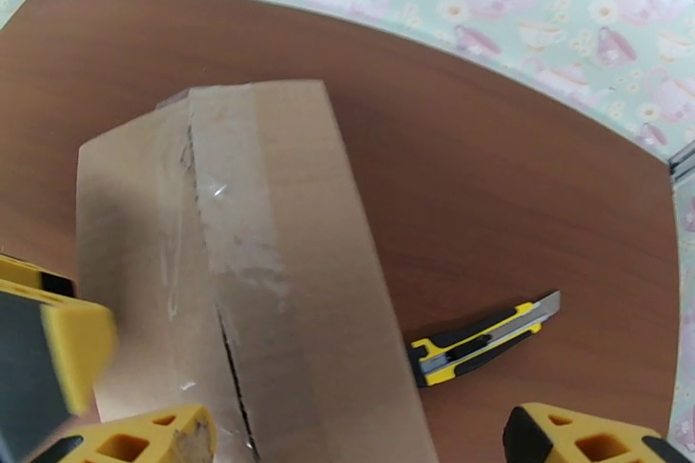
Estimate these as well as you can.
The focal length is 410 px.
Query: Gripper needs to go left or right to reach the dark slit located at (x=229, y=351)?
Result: From what I can see, left.
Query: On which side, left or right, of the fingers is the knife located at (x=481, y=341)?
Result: That's right.
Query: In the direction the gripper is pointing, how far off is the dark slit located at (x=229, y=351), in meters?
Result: Looks like 0.044 m.
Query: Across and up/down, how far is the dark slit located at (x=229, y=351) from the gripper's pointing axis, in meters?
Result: You'd move 0.054 m left and 0.022 m down.
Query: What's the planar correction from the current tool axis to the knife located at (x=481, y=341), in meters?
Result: The gripper should go 0.092 m right and 0.146 m down.
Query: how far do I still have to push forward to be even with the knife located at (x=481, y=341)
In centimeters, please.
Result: Something like 17.6 cm.
